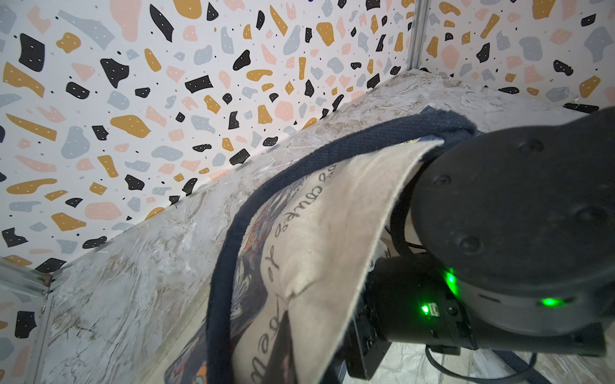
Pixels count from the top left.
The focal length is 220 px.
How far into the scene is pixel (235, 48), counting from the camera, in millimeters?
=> Looking through the camera, pixel (235, 48) is about 463 mm away.
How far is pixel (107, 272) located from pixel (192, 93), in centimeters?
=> The 3D distance between pixel (107, 272) and pixel (192, 93) comes to 39.2 cm.
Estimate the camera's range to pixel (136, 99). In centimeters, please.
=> Seen from the camera, pixel (136, 99) lies at a depth of 41.7 cm.
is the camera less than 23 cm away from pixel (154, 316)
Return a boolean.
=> false
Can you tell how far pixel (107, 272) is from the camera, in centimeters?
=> The range from the camera to pixel (107, 272) is 44.7 cm.
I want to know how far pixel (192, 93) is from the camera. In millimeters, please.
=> In this image, the depth of pixel (192, 93) is roughly 462 mm.
